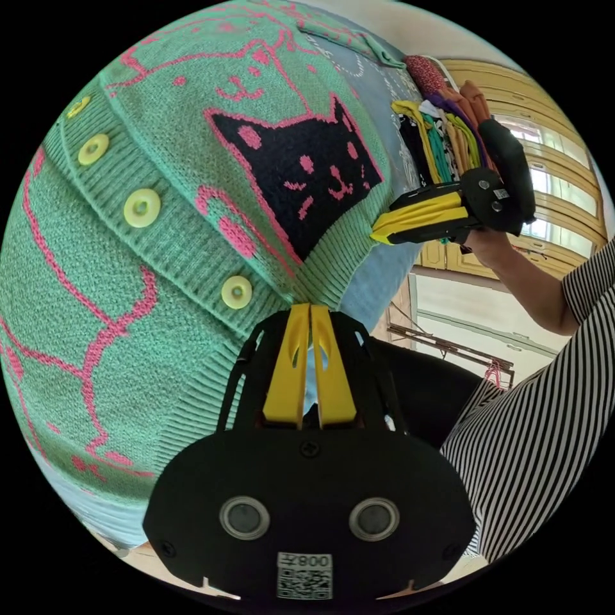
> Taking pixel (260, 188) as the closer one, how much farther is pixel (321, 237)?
Approximately 1.8 in
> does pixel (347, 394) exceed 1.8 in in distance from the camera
Yes
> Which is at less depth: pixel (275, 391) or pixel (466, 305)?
Pixel (275, 391)
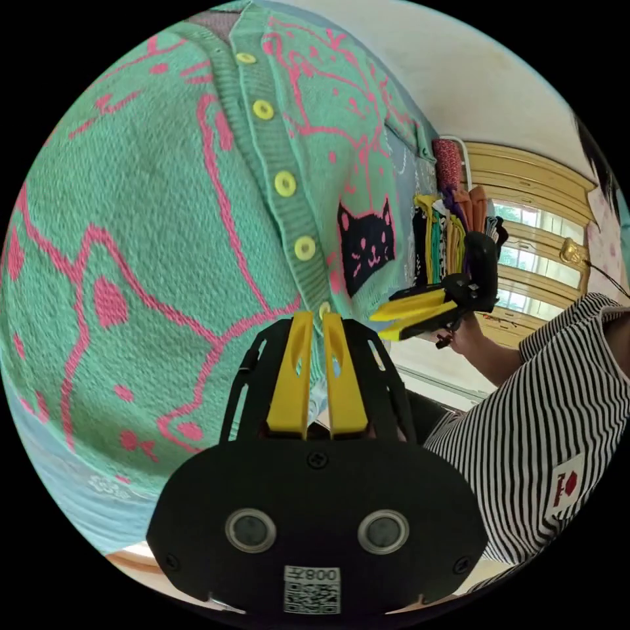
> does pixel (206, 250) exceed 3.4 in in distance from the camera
Yes
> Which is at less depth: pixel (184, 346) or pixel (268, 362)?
Pixel (268, 362)
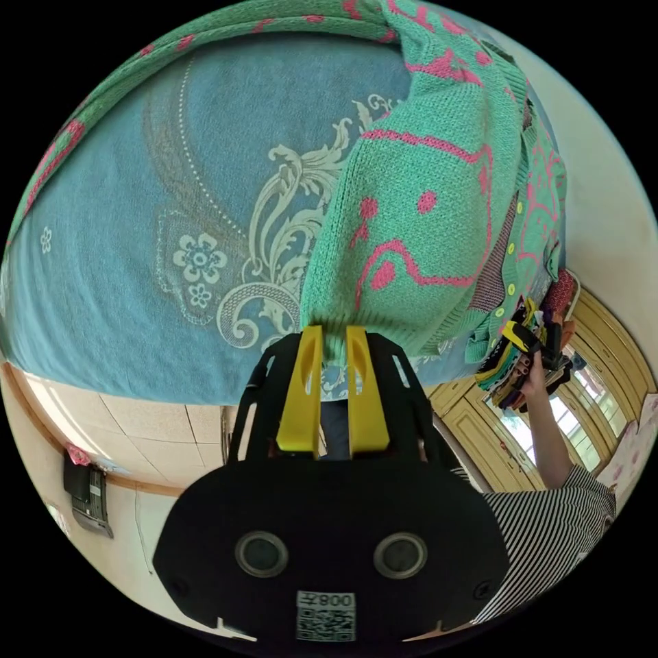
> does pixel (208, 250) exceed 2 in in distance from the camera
Yes
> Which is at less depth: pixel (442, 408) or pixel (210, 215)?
Pixel (210, 215)
